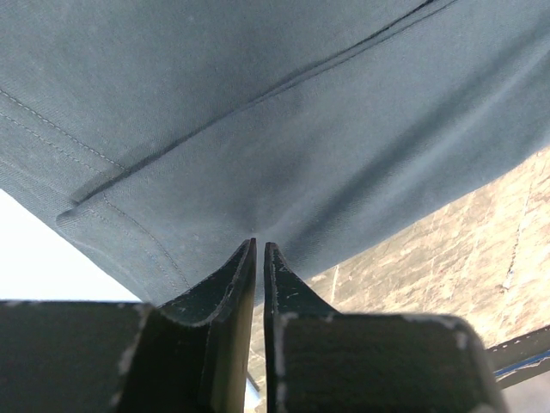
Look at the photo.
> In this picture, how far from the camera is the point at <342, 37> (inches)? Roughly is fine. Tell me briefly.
From the lens, the point at <342, 37> is about 5 in away.
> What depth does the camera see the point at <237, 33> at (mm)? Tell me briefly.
From where the picture was taken, the point at <237, 33> is about 121 mm away.
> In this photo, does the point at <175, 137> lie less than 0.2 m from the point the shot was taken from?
Yes.
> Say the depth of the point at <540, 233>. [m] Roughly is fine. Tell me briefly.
In this image, the depth of the point at <540, 233> is roughly 0.24 m.
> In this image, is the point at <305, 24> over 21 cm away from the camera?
No.
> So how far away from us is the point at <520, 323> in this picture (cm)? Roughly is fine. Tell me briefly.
From the viewpoint of this photo, the point at <520, 323> is 33 cm away.
